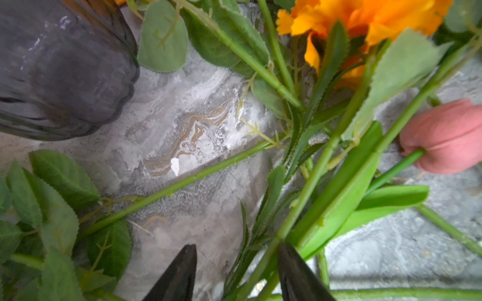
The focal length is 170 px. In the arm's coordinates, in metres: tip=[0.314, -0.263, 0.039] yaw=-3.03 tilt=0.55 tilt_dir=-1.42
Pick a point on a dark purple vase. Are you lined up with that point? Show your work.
Dark purple vase: at (69, 72)
Going straight down, the gripper lands at: (237, 231)
Error right in the picture ≈ -0.082 m
Error up in the picture ≈ 0.088 m
Picture right, in the arm's axes = (cos(yaw), sin(yaw)) = (cos(-3.03), sin(-3.03)) = (-0.994, -0.111)
Picture up, in the arm's axes = (-sin(yaw), cos(yaw)) = (0.111, -0.994)
Move = error right * picture right + error up * picture up = -0.082 * (-0.994, -0.111) + 0.088 * (0.111, -0.994) = (0.091, -0.078) m
Target = tip + move = (0.314, -0.263) + (0.091, -0.078) = (0.405, -0.341) m
Distance to move = sqrt(0.091^2 + (-0.078)^2) = 0.120 m
Lined up (within 0.02 m)? 0.120 >= 0.02, so no
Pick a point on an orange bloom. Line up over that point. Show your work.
Orange bloom: at (379, 19)
Going straight down, the gripper lands at: (237, 231)
Error right in the picture ≈ 0.056 m
Error up in the picture ≈ 0.095 m
Picture right, in the arm's axes = (cos(yaw), sin(yaw)) = (cos(-3.03), sin(-3.03)) = (-0.994, -0.111)
Picture up, in the arm's axes = (-sin(yaw), cos(yaw)) = (0.111, -0.994)
Move = error right * picture right + error up * picture up = 0.056 * (-0.994, -0.111) + 0.095 * (0.111, -0.994) = (-0.045, -0.101) m
Target = tip + move = (0.314, -0.263) + (-0.045, -0.101) = (0.269, -0.364) m
Distance to move = sqrt((-0.045)^2 + (-0.101)^2) = 0.111 m
Already lined up (within 0.02 m)? 0.111 >= 0.02, so no
